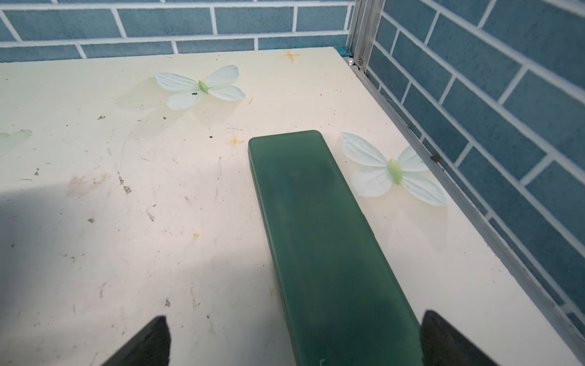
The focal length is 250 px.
> closer to camera: the dark green block @ (x=317, y=237) or the spot at pixel (x=419, y=79)?
The dark green block @ (x=317, y=237).
> i need the depth for the spot at pixel (x=576, y=330)
Roughly 218 millimetres.
> What is the Euclidean distance between the dark green block @ (x=317, y=237) and the spot at pixel (x=457, y=336)?
Roughly 105 millimetres.
